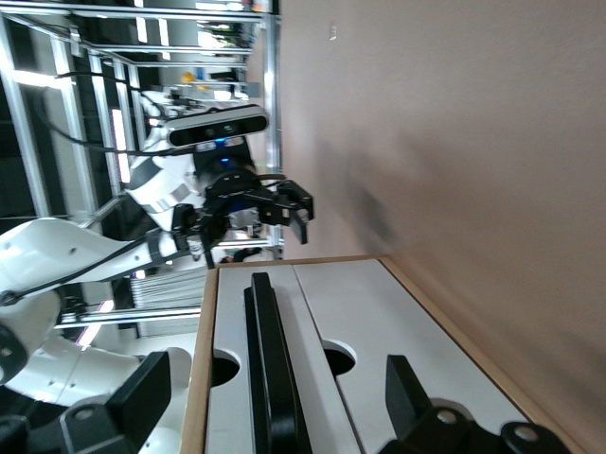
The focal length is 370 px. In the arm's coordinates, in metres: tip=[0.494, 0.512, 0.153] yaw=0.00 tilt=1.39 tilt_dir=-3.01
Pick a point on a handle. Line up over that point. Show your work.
Handle: at (270, 370)
Where the gripper would land: (572, 325)
Error right in the picture ≈ -0.029 m
Error up in the picture ≈ -0.024 m
Picture right, in the arm's axes = (cos(yaw), sin(yaw)) = (cos(0.00), sin(0.00)) = (1.000, 0.000)
Picture up, in the arm's axes = (-sin(yaw), cos(yaw)) = (0.000, 1.000)
Move = error right · picture right + error up · picture up = -0.029 · (1.000, 0.000) + (-0.024) · (0.000, 1.000) = (-0.029, -0.024) m
New position = tip + move = (0.494, 0.512) + (-0.029, -0.024) = (0.465, 0.488) m
Length of the move = √((-0.029)² + (-0.024)²) = 0.038 m
Lined up already (within 0.02 m)? 0.038 ≥ 0.02, so no
